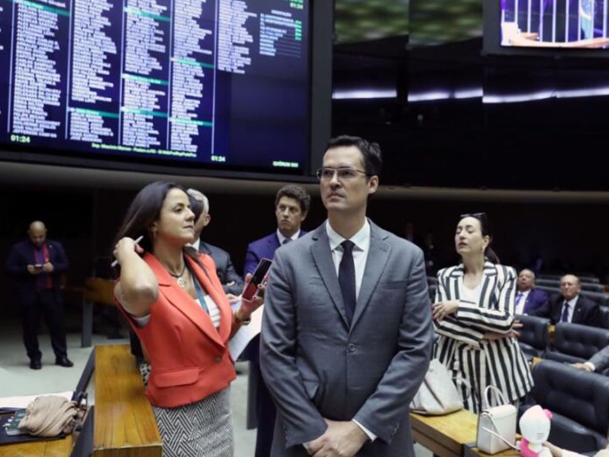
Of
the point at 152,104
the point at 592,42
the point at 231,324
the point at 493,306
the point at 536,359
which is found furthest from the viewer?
the point at 592,42

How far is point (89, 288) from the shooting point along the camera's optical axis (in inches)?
286

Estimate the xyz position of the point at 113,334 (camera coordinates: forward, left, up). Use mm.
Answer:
(7935, 2672, -1478)

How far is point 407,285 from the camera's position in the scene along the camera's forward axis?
1612mm

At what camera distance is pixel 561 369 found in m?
2.81

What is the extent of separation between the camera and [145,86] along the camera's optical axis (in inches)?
227

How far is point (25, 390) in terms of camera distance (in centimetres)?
399

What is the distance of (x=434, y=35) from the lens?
1134 cm

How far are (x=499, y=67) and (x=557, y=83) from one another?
1.46m

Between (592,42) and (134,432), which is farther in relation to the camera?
(592,42)

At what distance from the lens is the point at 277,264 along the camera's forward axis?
1.65 meters

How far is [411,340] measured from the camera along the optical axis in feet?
5.18

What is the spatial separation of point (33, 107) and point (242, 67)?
223cm

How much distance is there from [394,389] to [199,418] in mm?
620

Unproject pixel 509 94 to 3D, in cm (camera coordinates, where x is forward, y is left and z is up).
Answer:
(1189, -439, 287)

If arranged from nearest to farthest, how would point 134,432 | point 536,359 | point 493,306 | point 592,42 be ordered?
point 134,432 < point 493,306 < point 536,359 < point 592,42

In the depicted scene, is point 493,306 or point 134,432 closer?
point 134,432

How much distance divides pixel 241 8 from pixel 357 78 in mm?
5245

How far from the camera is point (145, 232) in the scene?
185cm

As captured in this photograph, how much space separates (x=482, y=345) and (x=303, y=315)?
1414mm

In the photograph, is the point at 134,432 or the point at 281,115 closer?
the point at 134,432

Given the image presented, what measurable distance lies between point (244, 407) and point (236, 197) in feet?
27.6

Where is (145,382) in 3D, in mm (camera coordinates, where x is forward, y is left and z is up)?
(1820, 509, -496)
